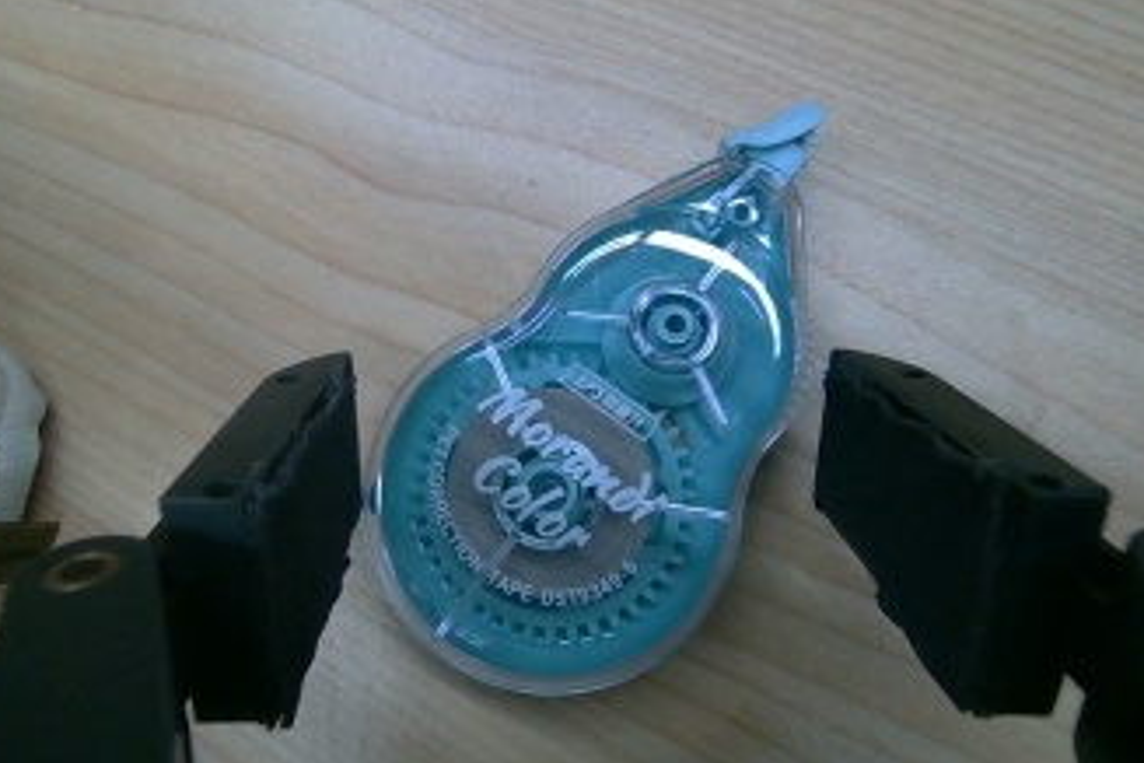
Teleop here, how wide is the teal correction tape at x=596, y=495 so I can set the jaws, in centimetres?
about 4.4 centimetres
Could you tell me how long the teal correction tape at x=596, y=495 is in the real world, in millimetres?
about 74 millimetres
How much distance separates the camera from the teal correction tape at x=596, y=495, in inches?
about 4.0 inches
